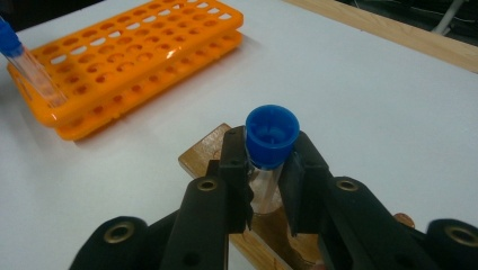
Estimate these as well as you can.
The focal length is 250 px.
1. If the blue cap at [271, 120] started tipping sideways toward the blue-capped tube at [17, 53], which side of the blue cap at [271, 120], right or left as the camera sees it, would need a brace?
left
2. Suppose the blue cap at [271, 120] stays put and the blue-capped tube is blown away from it. Would the blue-capped tube drift to the right in the photo?
no
3. If they were matching objects, which would take up fewer pixels in this wrist-camera shot, the blue-capped tube or the blue cap at [271, 120]?
the blue-capped tube
